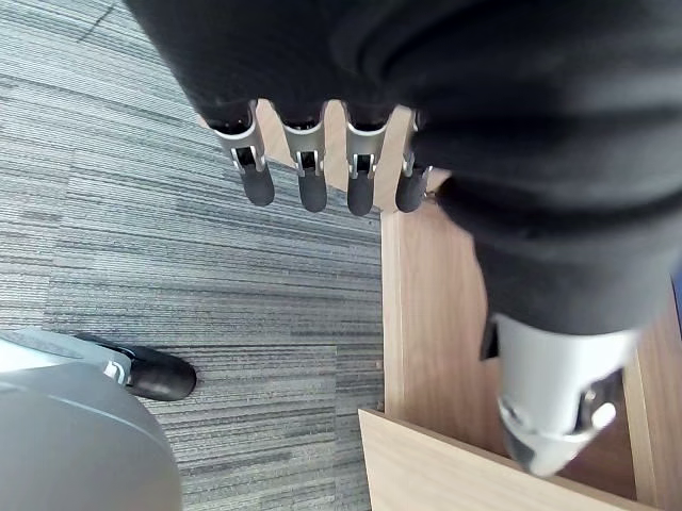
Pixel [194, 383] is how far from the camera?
~20.4 in
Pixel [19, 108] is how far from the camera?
~19.0 in
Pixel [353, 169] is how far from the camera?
~6.0 in
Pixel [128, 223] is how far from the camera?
~20.7 in
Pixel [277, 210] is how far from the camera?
~25.6 in
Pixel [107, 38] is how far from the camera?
~22.1 in
